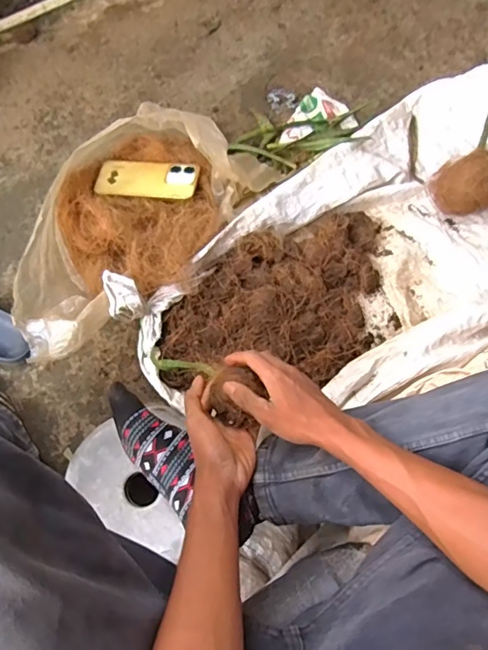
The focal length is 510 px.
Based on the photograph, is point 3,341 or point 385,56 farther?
point 385,56

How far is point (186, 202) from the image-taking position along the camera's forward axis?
0.81 metres

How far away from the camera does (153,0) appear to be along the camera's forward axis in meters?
1.08

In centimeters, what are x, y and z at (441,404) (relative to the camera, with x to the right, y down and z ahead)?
(19.9, 8.1, 52.2)

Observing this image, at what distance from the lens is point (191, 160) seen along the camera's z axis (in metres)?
0.84

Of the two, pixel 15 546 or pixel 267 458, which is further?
pixel 267 458

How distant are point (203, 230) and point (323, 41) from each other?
52.2cm

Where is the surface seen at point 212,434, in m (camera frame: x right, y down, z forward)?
(-0.033, 0.113, 0.517)

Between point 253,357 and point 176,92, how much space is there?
65.8cm

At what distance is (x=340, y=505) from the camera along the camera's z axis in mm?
531

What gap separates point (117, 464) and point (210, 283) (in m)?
0.32

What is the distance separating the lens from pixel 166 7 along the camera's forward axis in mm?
1079

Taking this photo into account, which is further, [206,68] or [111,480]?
[206,68]

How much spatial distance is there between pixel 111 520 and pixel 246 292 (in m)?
0.39

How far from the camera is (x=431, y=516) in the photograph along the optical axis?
0.44 meters

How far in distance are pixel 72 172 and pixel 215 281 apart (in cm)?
26.9

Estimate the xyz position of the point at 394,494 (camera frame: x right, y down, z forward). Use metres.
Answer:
(0.138, 0.157, 0.470)

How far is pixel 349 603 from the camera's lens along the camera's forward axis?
0.45 meters

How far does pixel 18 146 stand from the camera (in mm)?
951

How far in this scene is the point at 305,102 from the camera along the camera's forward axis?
94.7 cm

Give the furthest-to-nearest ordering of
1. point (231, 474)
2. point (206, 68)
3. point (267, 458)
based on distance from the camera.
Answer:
point (206, 68) > point (267, 458) > point (231, 474)

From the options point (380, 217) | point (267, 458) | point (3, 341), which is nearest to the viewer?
point (267, 458)

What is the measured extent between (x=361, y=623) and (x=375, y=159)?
741mm
